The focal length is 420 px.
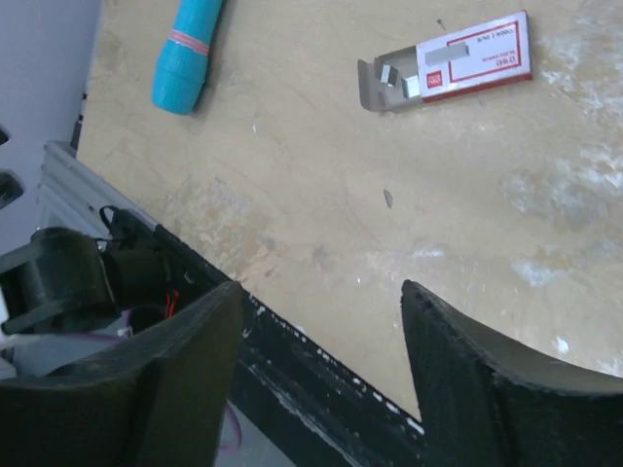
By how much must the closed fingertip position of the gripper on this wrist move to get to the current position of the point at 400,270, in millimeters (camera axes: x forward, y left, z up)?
(166, -65, 0)

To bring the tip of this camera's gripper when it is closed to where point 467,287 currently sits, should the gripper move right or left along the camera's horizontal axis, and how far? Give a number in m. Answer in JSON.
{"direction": "right", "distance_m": 0.105}

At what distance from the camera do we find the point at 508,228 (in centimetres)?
26.9

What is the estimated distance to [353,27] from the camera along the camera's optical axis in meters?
0.323

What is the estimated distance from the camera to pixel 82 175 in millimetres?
556

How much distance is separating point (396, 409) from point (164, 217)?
0.313m

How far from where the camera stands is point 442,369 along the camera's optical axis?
100 millimetres

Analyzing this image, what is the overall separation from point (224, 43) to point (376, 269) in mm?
256

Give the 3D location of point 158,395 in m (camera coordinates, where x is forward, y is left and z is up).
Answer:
(0.078, 0.028, -0.030)

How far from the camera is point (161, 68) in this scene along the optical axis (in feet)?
1.271

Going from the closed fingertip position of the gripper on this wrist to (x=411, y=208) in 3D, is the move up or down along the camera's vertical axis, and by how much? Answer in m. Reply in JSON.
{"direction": "up", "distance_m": 0.046}

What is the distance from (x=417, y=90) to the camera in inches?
11.62

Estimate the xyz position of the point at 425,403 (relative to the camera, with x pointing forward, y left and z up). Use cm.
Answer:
(11.6, -3.2, -4.7)

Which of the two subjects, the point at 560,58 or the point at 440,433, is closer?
the point at 440,433

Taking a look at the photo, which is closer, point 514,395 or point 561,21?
point 514,395

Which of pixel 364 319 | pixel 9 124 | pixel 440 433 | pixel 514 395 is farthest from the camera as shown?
pixel 9 124

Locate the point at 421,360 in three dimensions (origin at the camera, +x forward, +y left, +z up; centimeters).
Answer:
(12.1, -3.2, -3.7)

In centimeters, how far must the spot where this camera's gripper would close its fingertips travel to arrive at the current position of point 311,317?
22.0

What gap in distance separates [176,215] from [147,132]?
0.335ft

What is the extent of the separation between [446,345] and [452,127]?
22.2 cm

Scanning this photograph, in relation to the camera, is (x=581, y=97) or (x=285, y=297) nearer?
(x=581, y=97)

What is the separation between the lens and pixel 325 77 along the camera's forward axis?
0.340 meters

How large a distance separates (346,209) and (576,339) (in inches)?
7.10

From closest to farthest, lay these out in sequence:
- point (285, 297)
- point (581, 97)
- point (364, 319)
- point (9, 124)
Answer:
1. point (581, 97)
2. point (364, 319)
3. point (285, 297)
4. point (9, 124)

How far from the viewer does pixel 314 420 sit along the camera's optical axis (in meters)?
0.361

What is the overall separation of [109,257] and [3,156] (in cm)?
29.6

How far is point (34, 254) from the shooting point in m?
0.348
